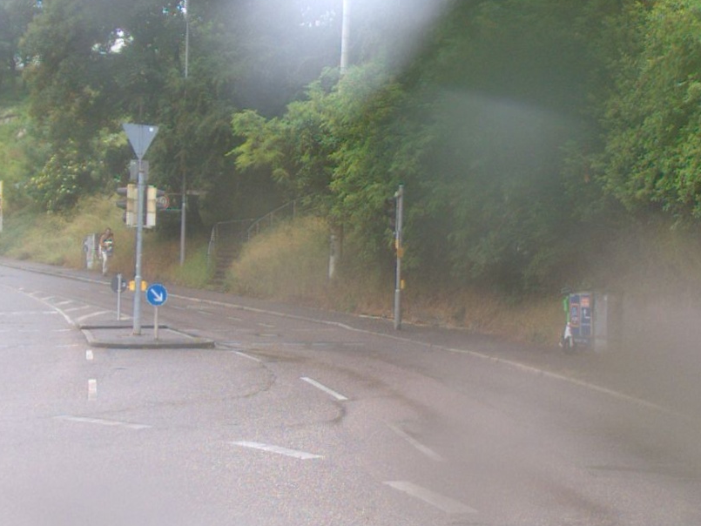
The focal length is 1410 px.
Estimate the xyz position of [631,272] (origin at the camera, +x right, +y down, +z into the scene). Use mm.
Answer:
(5234, 169, 26050)

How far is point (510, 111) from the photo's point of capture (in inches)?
1009

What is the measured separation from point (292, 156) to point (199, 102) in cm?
1099

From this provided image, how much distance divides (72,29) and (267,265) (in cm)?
1403

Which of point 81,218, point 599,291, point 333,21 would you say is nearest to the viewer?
point 599,291

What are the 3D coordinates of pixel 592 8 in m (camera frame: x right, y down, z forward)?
(4.50, -4.51, 26.19)

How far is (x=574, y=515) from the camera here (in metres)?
9.94

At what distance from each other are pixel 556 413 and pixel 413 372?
5975mm

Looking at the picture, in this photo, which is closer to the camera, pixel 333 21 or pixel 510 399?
pixel 510 399

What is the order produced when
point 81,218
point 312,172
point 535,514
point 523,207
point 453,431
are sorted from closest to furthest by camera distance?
point 535,514
point 453,431
point 523,207
point 312,172
point 81,218

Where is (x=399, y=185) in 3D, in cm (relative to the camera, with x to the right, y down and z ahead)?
(120, -181, 3474)

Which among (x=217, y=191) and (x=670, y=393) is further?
(x=217, y=191)

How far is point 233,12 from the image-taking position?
60908 millimetres

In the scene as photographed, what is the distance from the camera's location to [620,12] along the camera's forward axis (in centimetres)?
2587

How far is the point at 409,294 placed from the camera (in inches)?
1491

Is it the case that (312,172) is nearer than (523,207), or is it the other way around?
(523,207)

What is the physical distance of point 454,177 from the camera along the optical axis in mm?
35088

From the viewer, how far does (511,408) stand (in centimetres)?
1760

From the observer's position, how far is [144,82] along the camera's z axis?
5422cm

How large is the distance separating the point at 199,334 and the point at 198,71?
74.6 ft

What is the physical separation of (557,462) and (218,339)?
18.4m

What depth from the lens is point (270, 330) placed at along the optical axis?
33460mm

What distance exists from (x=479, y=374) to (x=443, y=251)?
40.1 ft
